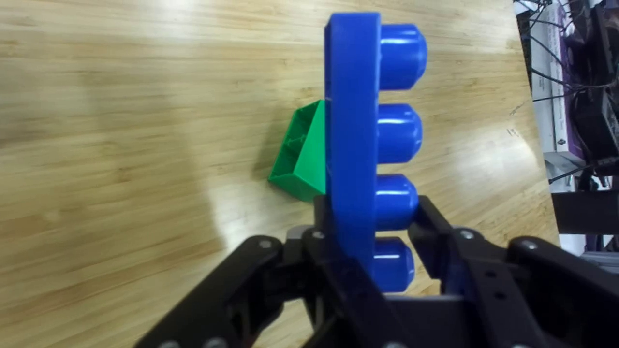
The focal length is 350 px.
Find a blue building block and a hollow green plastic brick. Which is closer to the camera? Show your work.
Blue building block: at (375, 52), depth ≈ 12.7 cm
Hollow green plastic brick: at (297, 172), depth ≈ 23.4 cm
Depths: 12.7 < 23.4
Closer: blue building block
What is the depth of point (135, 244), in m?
0.195
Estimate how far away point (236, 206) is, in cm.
23.5
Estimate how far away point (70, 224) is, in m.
0.177
